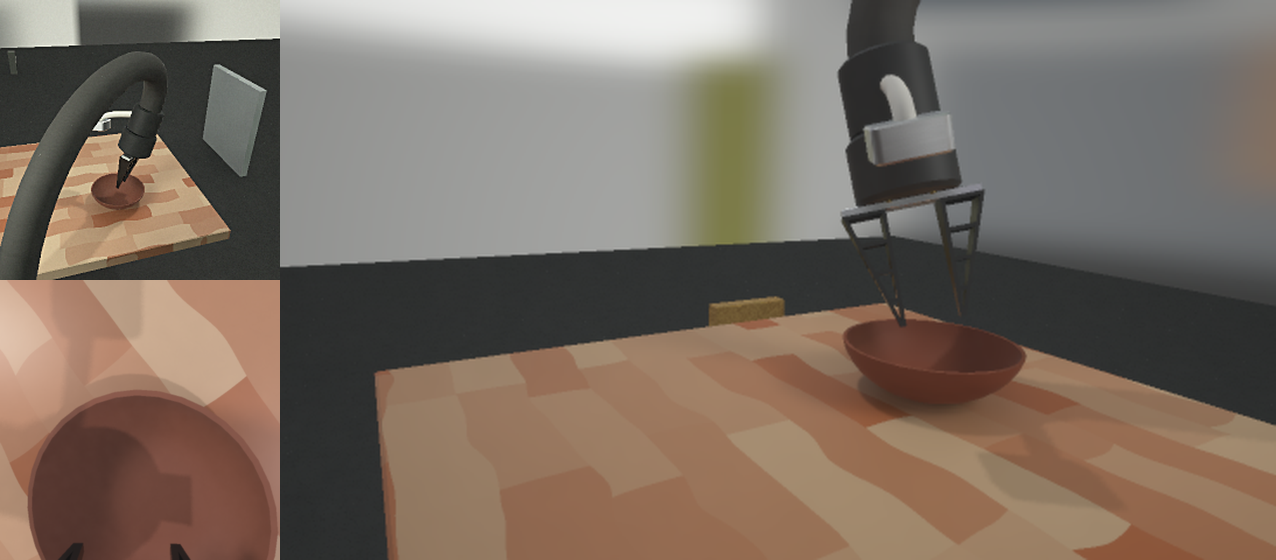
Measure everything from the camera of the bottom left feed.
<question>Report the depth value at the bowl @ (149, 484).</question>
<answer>roughly 17.8 centimeters</answer>
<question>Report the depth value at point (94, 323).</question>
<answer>roughly 18.4 centimeters</answer>
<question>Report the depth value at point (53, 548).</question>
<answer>roughly 16.9 centimeters</answer>
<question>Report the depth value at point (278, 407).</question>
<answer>roughly 15.7 centimeters</answer>
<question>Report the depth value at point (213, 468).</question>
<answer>roughly 16.1 centimeters</answer>
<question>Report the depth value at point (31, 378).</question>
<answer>roughly 20.0 centimeters</answer>
